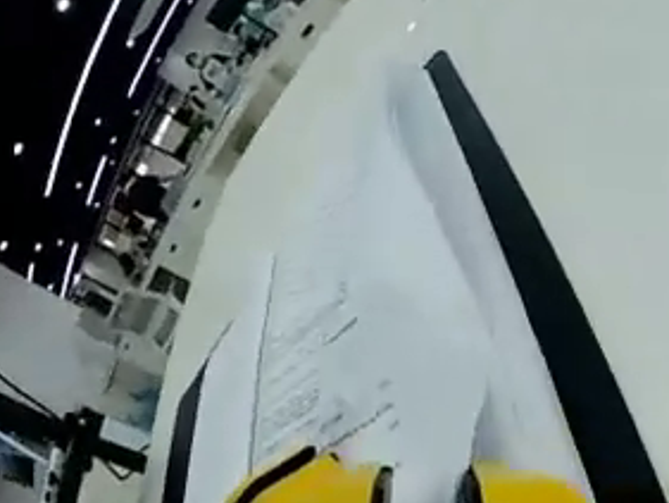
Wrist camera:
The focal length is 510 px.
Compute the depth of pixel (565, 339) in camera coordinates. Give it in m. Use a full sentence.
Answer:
Pixel (565, 339) appears at a camera distance of 0.123 m.
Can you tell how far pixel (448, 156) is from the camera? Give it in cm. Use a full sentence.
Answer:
Measured from the camera, pixel (448, 156) is 23.0 cm away.
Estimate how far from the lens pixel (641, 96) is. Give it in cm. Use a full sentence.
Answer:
The distance between the lens and pixel (641, 96) is 13.5 cm.
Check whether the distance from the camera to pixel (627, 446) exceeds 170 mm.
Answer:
no
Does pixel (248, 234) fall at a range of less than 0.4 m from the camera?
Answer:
no
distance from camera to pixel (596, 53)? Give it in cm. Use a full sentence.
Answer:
From the viewpoint of this photo, pixel (596, 53) is 16.6 cm away.
